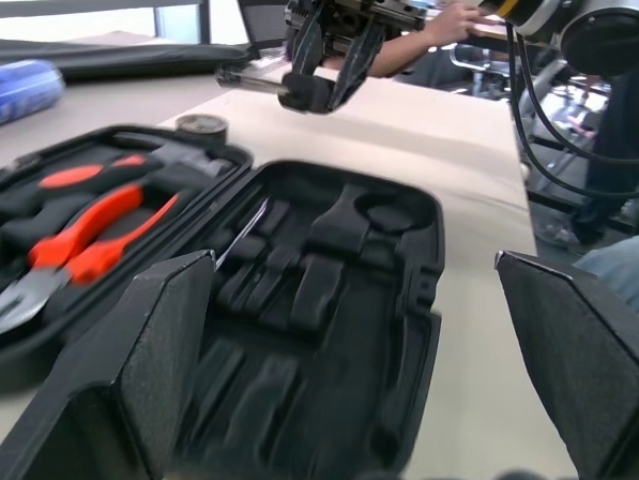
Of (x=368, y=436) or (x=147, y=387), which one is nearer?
(x=147, y=387)

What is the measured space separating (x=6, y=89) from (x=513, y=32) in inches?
18.41

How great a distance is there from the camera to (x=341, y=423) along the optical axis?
0.170 meters

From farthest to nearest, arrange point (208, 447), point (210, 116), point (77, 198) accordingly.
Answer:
point (210, 116)
point (77, 198)
point (208, 447)

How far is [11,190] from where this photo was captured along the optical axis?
26.3 cm

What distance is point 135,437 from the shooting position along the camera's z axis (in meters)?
0.062

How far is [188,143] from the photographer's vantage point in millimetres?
360

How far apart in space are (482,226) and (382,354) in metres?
0.181

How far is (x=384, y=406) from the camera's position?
0.535 feet

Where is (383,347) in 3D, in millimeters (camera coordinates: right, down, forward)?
(32, 53, 208)

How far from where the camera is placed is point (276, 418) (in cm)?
16.2

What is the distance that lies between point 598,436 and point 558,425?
0.010 metres

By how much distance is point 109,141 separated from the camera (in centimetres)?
35.2

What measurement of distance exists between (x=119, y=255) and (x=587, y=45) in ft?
1.099

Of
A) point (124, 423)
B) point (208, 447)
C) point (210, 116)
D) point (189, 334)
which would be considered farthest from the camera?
point (210, 116)

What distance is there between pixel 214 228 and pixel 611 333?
8.88 inches

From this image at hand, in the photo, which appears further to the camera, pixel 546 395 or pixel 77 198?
pixel 77 198

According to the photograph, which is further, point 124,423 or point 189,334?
point 189,334

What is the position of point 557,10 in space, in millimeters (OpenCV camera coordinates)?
(165, -160, 290)

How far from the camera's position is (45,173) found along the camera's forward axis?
289mm

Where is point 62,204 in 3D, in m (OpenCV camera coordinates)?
(-0.158, -0.022, 0.259)

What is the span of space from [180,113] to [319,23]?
0.269 metres

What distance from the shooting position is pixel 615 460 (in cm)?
6.2
